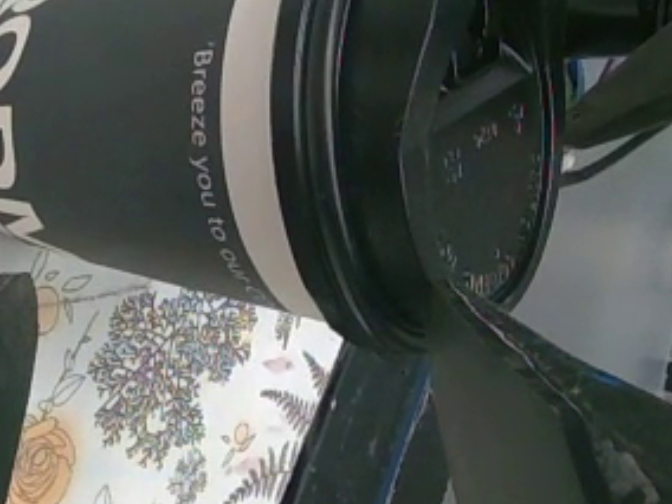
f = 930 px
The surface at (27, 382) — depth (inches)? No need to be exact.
6 in
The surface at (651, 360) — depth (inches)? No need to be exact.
32 in
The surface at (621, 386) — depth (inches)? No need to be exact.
4 in
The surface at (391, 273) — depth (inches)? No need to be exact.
6 in
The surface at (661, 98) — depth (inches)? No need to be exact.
8 in
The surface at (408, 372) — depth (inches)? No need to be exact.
17 in
